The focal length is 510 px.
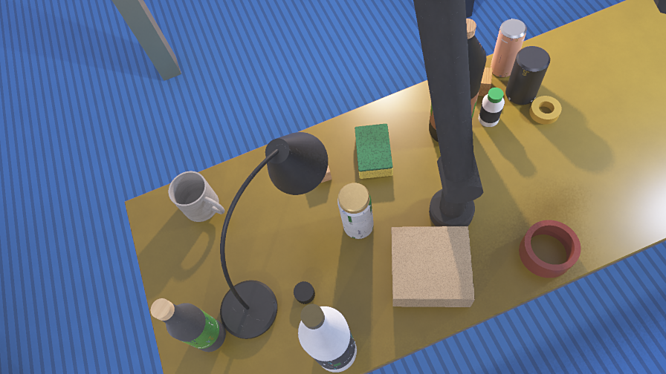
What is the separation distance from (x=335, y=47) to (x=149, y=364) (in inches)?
57.53

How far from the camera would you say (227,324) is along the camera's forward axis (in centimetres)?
95.2

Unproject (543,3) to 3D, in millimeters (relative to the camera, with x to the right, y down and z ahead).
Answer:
(916, -800, 2195)

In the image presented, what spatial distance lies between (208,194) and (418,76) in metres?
1.32

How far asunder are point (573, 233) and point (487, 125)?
296mm

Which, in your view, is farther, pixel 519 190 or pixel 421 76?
pixel 421 76

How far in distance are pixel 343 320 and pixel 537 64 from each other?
2.116ft

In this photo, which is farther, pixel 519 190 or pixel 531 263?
pixel 519 190

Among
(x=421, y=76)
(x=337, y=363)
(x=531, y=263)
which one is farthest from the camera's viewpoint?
(x=421, y=76)

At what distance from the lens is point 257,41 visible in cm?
227.9

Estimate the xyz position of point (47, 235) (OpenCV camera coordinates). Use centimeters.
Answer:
(-110.7, 18.9, 195.6)

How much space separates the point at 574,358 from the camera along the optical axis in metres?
1.56

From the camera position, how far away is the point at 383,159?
1049 mm

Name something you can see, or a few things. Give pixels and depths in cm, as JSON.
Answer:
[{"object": "box", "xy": [432, 267], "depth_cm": 91.5}, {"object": "can", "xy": [527, 75], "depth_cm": 102.3}, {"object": "jar", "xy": [356, 210], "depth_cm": 89.4}]

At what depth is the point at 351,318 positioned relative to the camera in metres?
0.95

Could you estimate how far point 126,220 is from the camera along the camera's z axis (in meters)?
1.95

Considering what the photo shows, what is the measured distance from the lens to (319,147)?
0.84m

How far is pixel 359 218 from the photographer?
92.0cm
